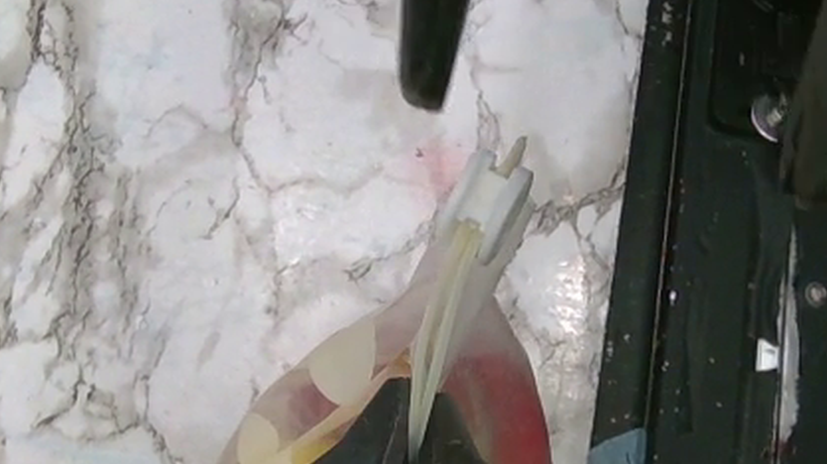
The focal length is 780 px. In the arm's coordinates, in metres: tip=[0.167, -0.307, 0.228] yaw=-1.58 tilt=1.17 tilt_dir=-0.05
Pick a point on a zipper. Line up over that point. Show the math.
Zipper: at (480, 236)
Going straight down, the gripper lands at: (414, 412)
Error right in the picture ~ 0.007 m
Error up in the picture ~ 0.018 m
Picture right, in the arm's axes = (cos(yaw), sin(yaw)) = (cos(-1.58), sin(-1.58)) = (-0.009, -1.000)
Picture up, in the arm's axes = (-sin(yaw), cos(yaw)) = (1.000, -0.009)
Move = error right * picture right + error up * picture up = 0.007 * (-0.009, -1.000) + 0.018 * (1.000, -0.009) = (0.018, -0.007) m
New position = tip + move = (0.167, -0.307) + (0.018, -0.007) = (0.185, -0.314) m
Distance to move = sqrt(0.018**2 + (-0.007)**2) = 0.019 m
Lined up before the move (within 0.02 m)? 0.019 < 0.02, so yes
